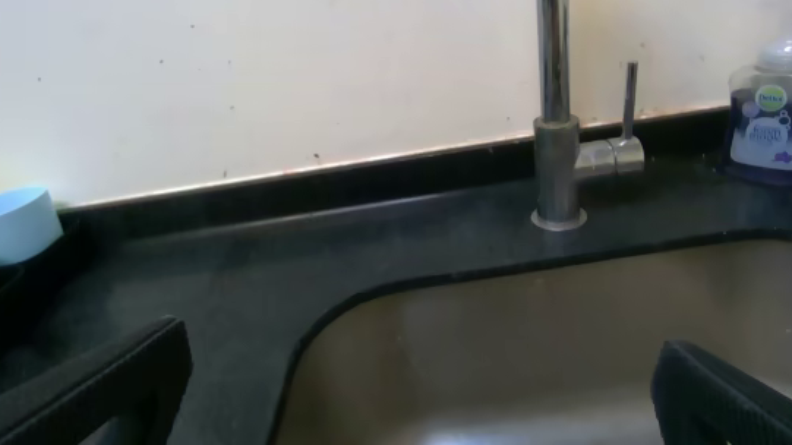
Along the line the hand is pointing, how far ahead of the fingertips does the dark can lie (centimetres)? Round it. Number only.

Dark can not found

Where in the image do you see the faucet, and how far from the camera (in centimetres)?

(549,65), 38 centimetres

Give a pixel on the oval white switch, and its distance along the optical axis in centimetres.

Not visible

